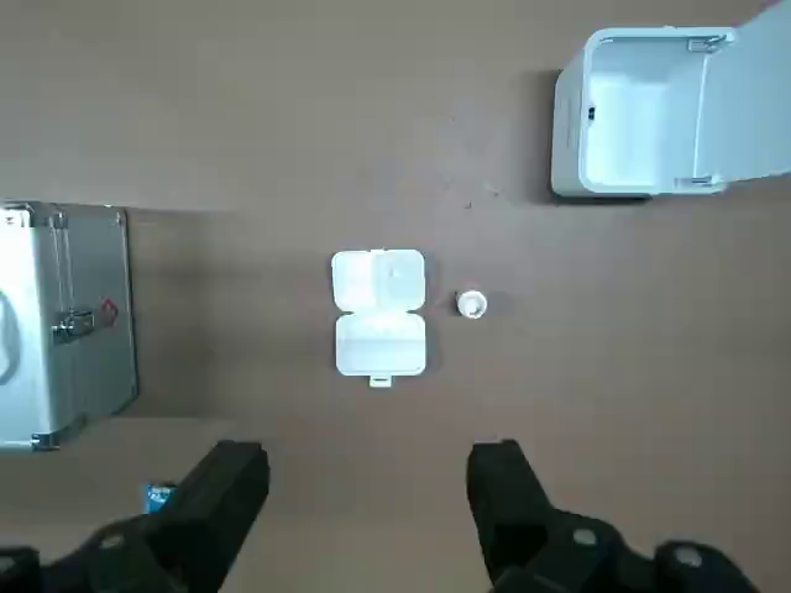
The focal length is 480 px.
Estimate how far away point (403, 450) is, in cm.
63.1
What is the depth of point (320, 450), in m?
0.63
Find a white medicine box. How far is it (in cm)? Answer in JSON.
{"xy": [380, 313], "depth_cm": 58.9}
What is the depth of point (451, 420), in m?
0.62
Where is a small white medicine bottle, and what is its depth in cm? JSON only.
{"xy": [471, 305], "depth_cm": 55.6}
